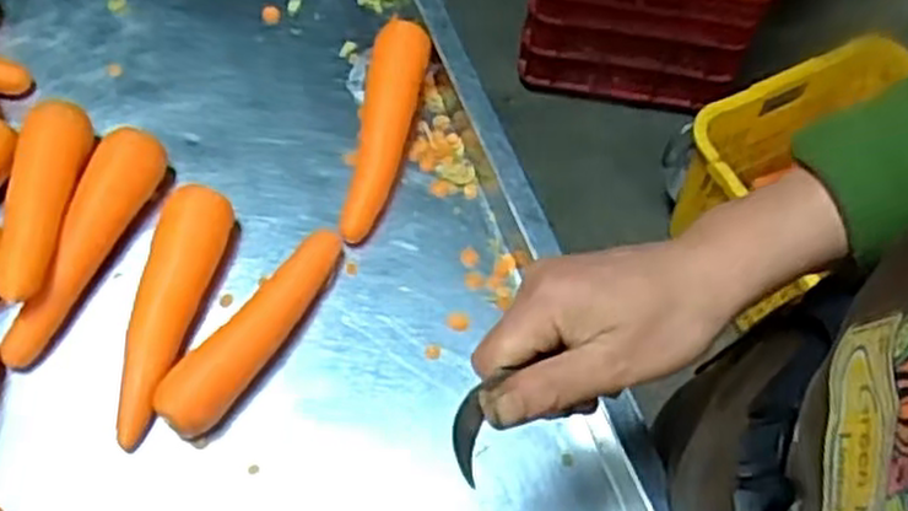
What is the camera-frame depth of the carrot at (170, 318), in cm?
63.6
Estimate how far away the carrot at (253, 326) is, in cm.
63.4
